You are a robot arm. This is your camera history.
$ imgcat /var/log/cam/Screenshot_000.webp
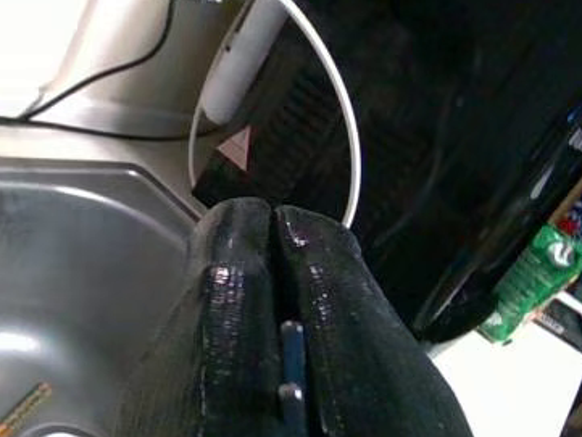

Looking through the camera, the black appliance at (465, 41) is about 57.5 centimetres away.
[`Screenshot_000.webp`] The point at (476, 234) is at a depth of 59.4 centimetres.
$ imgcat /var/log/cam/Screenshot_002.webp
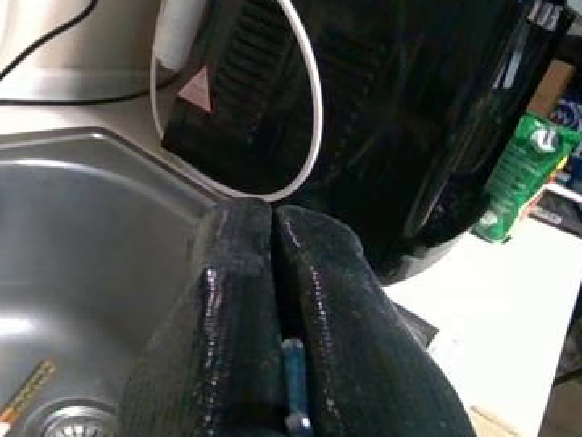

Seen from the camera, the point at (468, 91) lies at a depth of 55.0 centimetres.
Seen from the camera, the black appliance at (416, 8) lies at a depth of 55.0 centimetres.
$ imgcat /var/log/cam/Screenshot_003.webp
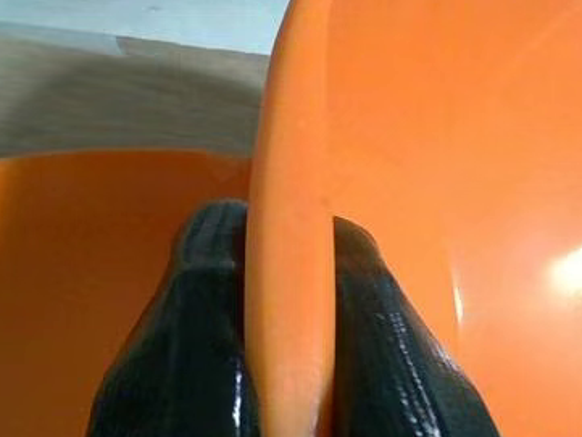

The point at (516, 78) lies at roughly 18.1 centimetres from the camera.
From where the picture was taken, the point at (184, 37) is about 34.3 centimetres away.
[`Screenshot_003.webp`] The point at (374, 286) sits 7.1 centimetres from the camera.
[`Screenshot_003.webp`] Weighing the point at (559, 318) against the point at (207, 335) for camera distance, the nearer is the point at (207, 335).
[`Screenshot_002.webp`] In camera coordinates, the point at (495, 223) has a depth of 82.3 centimetres.
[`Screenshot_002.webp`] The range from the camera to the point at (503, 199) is 81.1 centimetres.
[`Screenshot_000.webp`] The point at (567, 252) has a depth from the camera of 81.1 centimetres.
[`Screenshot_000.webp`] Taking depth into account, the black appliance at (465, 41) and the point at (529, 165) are 11.9 centimetres apart.
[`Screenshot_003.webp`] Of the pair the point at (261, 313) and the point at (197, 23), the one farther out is the point at (197, 23).
